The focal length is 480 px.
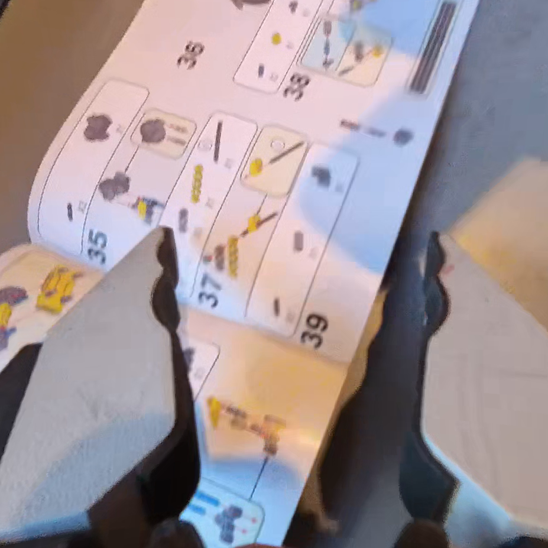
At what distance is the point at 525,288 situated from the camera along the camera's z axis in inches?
6.27

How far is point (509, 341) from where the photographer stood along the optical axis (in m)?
0.088

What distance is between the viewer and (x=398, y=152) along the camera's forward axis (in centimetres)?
16.8

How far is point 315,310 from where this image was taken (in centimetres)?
15.6

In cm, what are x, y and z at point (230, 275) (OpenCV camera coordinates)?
(-1.4, 0.1, 16.2)

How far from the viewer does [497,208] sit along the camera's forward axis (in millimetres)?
167

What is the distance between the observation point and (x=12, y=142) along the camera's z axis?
0.650ft

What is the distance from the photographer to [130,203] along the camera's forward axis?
17.1 cm

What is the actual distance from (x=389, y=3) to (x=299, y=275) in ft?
0.394

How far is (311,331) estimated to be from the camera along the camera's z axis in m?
0.157

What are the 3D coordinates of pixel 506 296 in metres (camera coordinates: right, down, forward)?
(0.050, 0.005, 0.100)

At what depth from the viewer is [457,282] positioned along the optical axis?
0.104 m

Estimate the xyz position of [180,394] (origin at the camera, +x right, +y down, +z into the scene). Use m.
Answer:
(-0.015, 0.020, 0.080)
